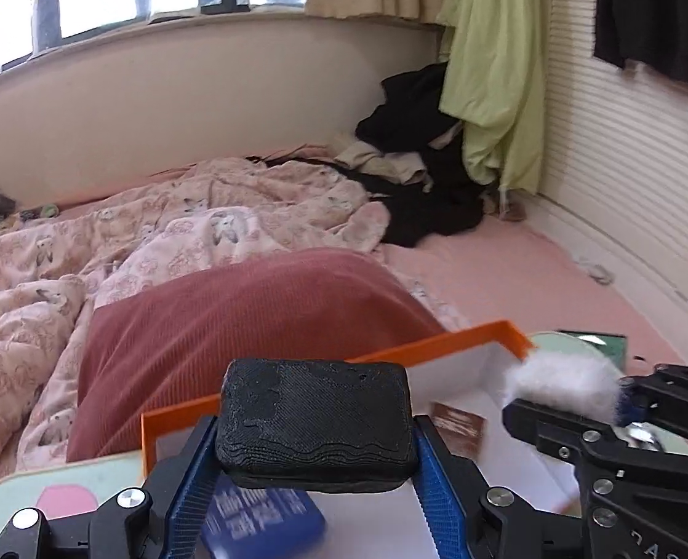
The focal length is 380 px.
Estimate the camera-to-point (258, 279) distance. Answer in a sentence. The z-distance from the camera to point (258, 279) is 32.0 centimetres.
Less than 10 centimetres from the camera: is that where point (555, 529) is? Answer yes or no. Yes.
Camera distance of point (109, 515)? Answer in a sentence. The camera sees point (109, 515) at a depth of 5.6 centimetres.
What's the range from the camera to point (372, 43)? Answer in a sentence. In this image, the depth of point (372, 43) is roughly 118.9 centimetres.
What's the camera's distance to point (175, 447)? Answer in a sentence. Looking through the camera, point (175, 447) is about 17.8 centimetres away.
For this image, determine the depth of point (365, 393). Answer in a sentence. The z-distance from the camera to point (365, 393) is 10.8 centimetres.
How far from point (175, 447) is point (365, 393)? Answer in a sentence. The Euclidean distance from point (365, 393) to point (175, 447) measures 13.3 centimetres.
